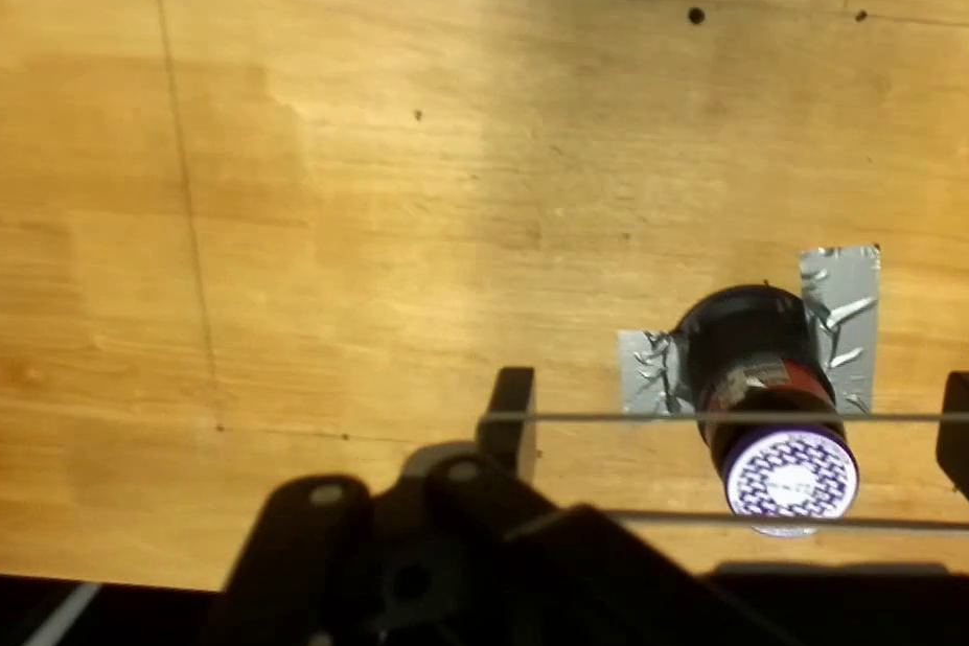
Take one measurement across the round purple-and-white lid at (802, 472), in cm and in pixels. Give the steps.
Physical size ≈ 6.4 cm
Endpoints: (727, 471), (857, 474)
Size in pixels = sqrt((857 - 727)^2 + (474 - 471)^2) = 130 px
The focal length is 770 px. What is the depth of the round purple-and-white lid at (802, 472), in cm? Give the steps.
Depth = focal length * physical size / size in pixels = 770 * 6.4 / 130 = 37.9 cm
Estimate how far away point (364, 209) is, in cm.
46.8
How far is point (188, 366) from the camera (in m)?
0.510
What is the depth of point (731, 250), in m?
0.474
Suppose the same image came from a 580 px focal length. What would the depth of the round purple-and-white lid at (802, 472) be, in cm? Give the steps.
Depth = focal length * physical size / size in pixels = 580 * 6.4 / 130 = 28.6 cm
